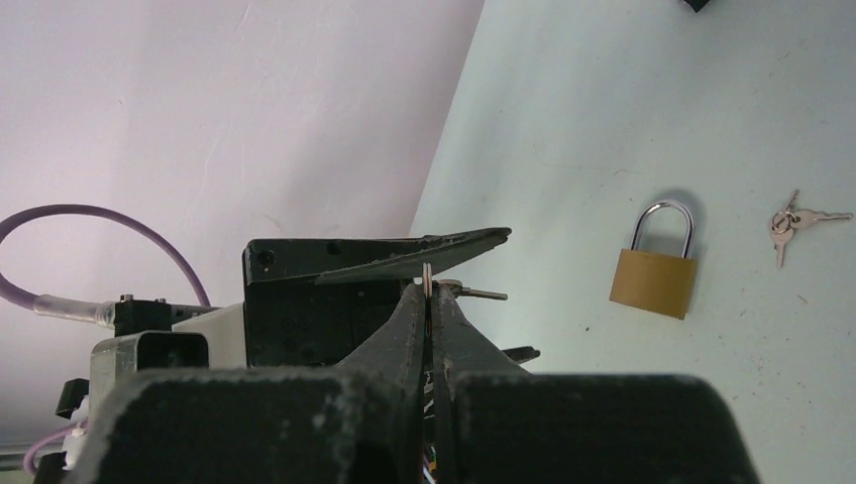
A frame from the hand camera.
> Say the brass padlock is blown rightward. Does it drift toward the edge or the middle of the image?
the edge
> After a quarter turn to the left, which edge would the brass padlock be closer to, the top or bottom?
top
